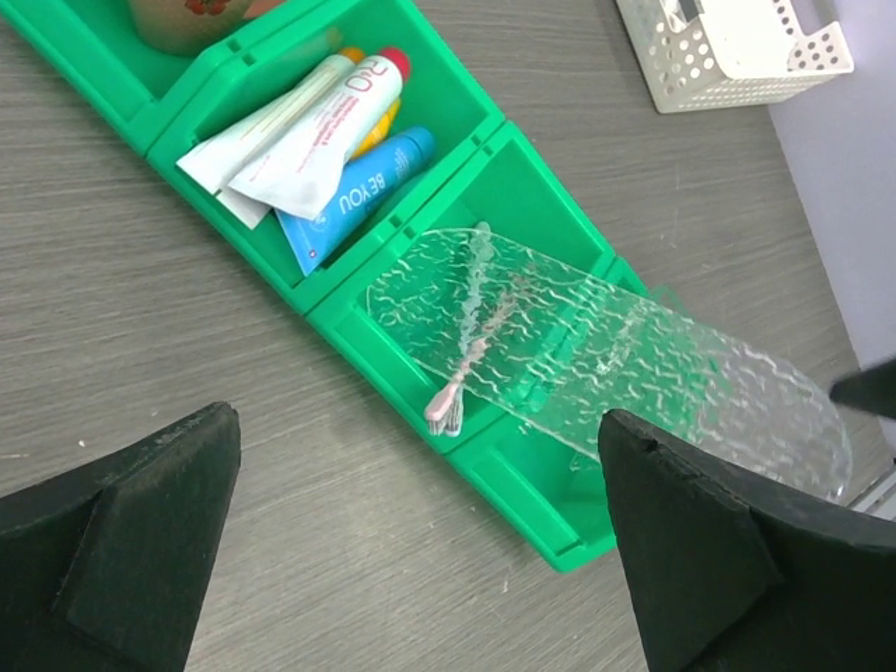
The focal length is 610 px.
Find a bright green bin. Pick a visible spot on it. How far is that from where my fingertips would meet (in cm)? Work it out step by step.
Where the fingertips would meet: pixel (416, 412), depth ≈ 14.9 cm
Bright green bin: pixel (450, 105), depth ≈ 39.6 cm
Ahead = object depth - fingertip depth = 39.6 - 14.9 = 24.7 cm
Right of the fingertips ≈ 1.8 cm
Down from the fingertips ≈ -17.2 cm
Total distance = √(ahead² + right² + down²) = √(24.7² + 1.8² + (-17.2)²) = 30.2 cm
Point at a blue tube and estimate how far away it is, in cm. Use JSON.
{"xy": [395, 160], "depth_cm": 37.5}
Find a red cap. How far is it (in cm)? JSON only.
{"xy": [391, 52], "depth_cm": 38.3}
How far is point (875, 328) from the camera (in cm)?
72.7
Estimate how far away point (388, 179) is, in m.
0.37
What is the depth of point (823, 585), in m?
0.06
